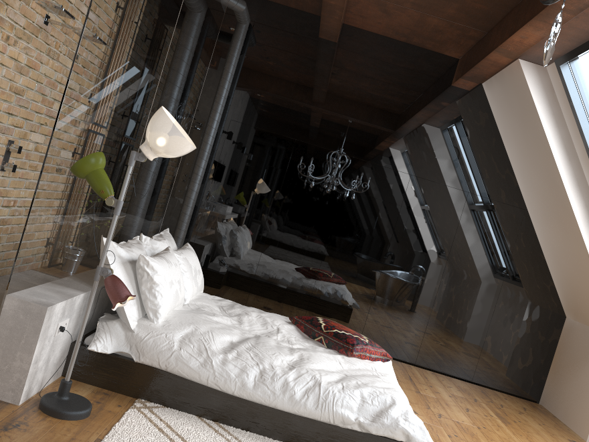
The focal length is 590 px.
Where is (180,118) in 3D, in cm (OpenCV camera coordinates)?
(-99, -89, 514)

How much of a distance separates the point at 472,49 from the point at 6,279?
4.84 metres

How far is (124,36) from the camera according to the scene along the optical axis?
11.0 ft

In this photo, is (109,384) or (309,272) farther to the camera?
(309,272)

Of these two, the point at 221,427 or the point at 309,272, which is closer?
the point at 221,427

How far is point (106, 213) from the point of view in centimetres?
394

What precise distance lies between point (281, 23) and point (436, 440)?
452 centimetres

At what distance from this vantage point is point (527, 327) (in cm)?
653

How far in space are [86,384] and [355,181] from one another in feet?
12.8

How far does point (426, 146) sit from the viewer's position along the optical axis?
21.3ft

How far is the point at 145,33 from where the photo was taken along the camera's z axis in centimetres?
365

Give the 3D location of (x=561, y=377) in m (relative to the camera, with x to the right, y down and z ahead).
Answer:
(2.83, 1.66, 6.25)

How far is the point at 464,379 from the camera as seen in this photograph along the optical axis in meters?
6.56

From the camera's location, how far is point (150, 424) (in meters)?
3.06

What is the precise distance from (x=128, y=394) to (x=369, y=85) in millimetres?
4359

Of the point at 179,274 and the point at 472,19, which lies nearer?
the point at 179,274

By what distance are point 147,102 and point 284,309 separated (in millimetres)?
3167

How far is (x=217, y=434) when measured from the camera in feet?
10.4

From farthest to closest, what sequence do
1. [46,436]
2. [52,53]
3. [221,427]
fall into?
[52,53] > [221,427] > [46,436]

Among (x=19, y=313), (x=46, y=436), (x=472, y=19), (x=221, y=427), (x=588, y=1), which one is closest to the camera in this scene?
(x=46, y=436)

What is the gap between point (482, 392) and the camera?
623 centimetres

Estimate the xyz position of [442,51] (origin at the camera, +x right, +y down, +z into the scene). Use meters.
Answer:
(1.60, -1.83, 6.39)

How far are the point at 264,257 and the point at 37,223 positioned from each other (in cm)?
374
